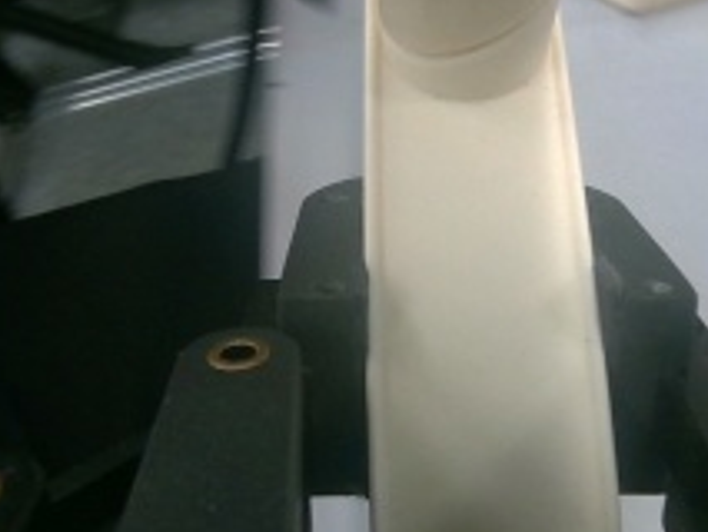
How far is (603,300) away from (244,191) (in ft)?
0.855

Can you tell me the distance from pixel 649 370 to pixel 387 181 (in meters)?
0.038

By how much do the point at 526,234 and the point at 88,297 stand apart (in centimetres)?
27.1

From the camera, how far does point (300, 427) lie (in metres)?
0.065

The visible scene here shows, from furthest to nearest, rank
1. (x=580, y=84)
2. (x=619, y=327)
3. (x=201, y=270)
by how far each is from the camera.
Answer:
1. (x=201, y=270)
2. (x=580, y=84)
3. (x=619, y=327)

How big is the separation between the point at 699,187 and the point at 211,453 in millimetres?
192

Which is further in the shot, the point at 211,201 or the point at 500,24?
the point at 211,201

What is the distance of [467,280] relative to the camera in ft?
0.277

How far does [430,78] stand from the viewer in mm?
93

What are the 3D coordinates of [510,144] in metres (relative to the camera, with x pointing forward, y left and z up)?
(0.091, -0.020, 0.016)

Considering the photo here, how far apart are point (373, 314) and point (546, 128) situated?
33 millimetres

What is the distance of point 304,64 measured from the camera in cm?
28.3

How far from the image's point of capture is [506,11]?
3.29 inches

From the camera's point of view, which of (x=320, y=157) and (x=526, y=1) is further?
(x=320, y=157)

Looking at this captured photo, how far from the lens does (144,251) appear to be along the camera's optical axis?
32.4 cm

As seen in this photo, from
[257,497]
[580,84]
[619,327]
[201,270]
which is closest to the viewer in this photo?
[257,497]

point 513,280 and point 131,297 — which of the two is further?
point 131,297

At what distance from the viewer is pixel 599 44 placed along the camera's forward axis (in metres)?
0.247

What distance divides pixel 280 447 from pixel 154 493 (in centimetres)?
1.1

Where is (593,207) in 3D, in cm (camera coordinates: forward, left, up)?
(9.5, -3.2, 0.8)

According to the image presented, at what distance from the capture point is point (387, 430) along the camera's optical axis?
3.06 inches

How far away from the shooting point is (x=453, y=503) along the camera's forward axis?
0.247ft

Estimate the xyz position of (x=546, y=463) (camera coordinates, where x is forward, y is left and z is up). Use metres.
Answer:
(0.075, -0.020, -0.021)
